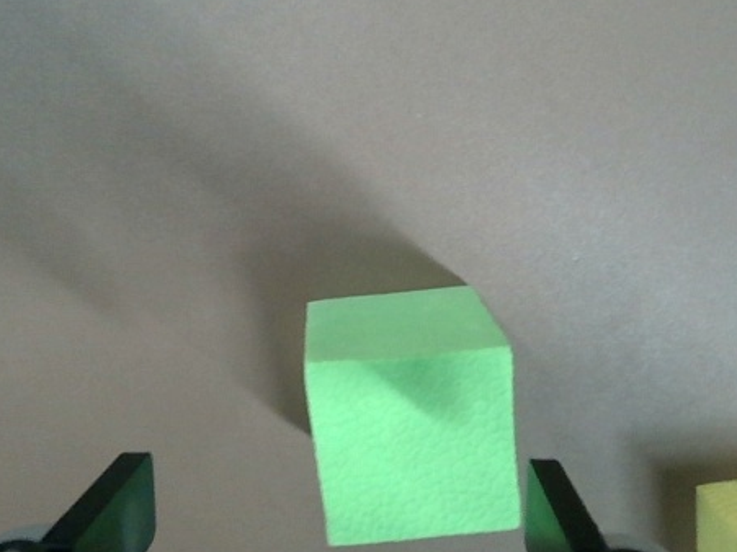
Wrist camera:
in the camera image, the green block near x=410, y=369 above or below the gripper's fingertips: Above.
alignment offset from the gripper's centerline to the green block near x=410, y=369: Right: 19 mm, then up: 28 mm.
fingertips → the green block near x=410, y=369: 36 mm.
